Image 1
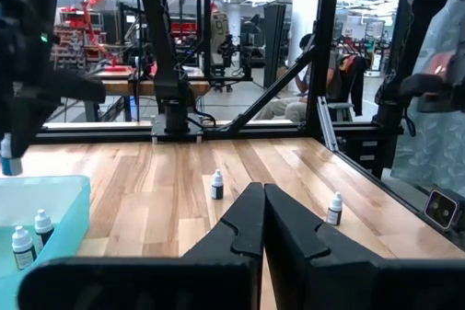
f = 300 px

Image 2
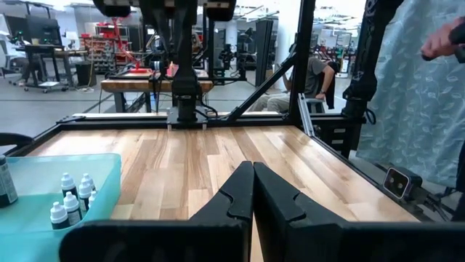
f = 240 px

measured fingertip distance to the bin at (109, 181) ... 12.5 inches.
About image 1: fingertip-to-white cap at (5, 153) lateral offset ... 10.7 inches left.
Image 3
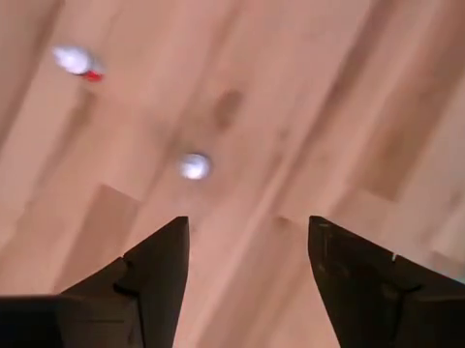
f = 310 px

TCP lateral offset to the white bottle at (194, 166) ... 1.1 inches left.
